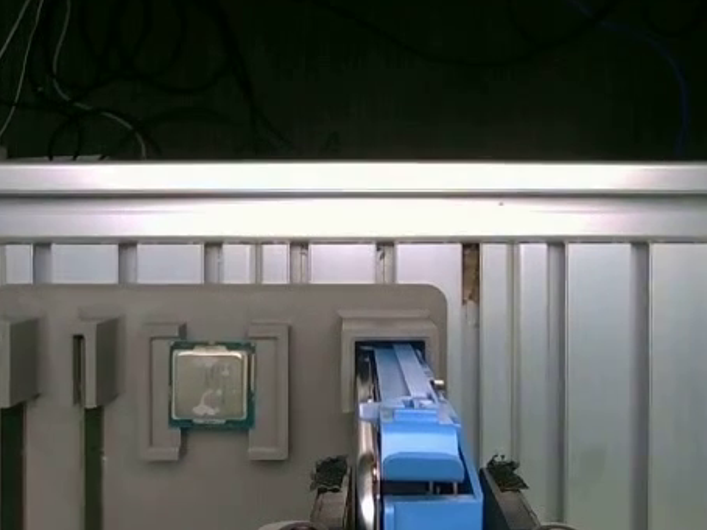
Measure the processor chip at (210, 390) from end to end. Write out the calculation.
Actual size ≈ 3.6 cm
Edges: (210, 426), (212, 344)
Apparent size = √((212 − 210)² + (426 − 344)²) = 82 px
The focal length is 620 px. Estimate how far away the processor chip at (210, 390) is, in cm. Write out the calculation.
Depth = focal length × actual size ÷ apparent size = 620 × 3.6 ÷ 82 = 27.2 cm
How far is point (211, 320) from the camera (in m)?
0.275
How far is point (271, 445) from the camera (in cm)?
26.9
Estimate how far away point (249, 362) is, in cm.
26.7
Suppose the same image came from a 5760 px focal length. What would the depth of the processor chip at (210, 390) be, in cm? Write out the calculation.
Depth = focal length × actual size ÷ apparent size = 5760 × 3.6 ÷ 82 = 252.9 cm
